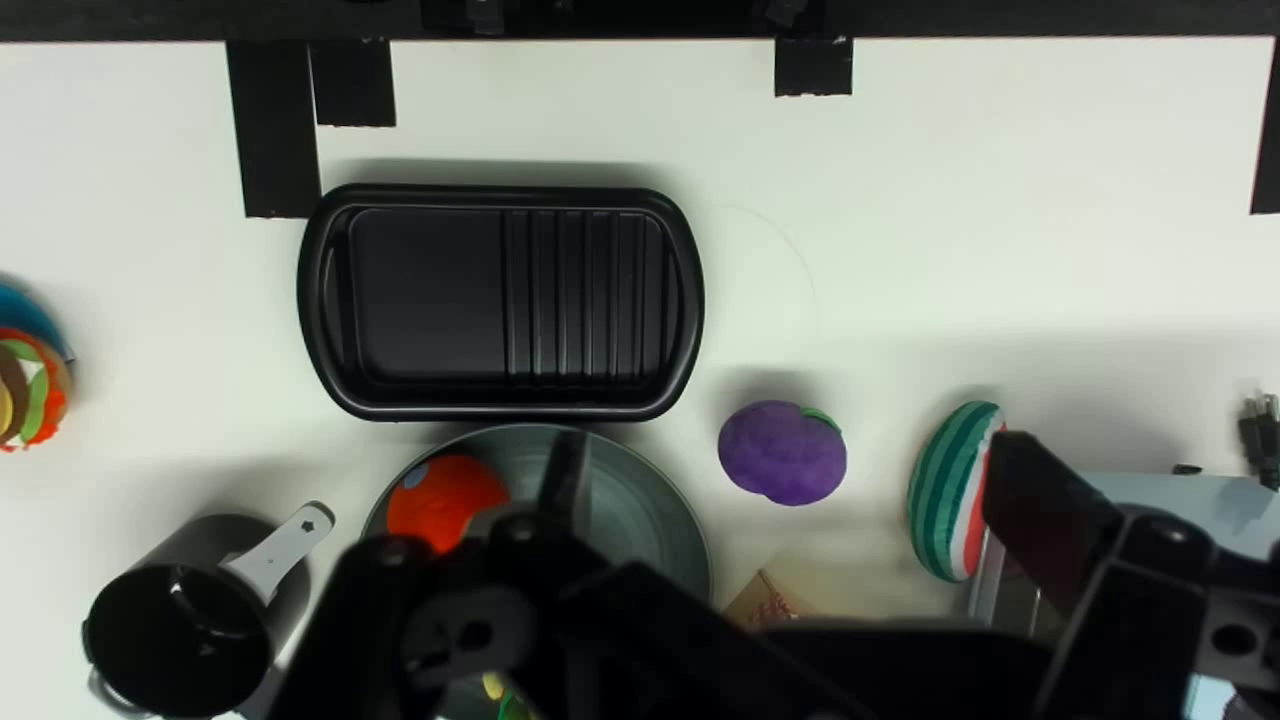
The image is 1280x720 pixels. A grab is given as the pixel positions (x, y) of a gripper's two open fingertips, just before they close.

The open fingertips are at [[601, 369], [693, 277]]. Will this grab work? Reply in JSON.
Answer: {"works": false, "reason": "too_narrow"}

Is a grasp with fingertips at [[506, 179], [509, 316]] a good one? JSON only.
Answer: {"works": true}

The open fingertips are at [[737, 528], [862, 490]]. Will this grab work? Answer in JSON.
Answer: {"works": false, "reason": "slips"}

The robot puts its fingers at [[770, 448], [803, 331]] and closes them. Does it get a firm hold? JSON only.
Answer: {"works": false, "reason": "finger_hits_object"}

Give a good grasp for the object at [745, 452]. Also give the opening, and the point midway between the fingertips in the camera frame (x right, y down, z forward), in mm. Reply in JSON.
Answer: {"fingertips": [[761, 504], [795, 392]], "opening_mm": 83, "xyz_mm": [91, 60, 497]}

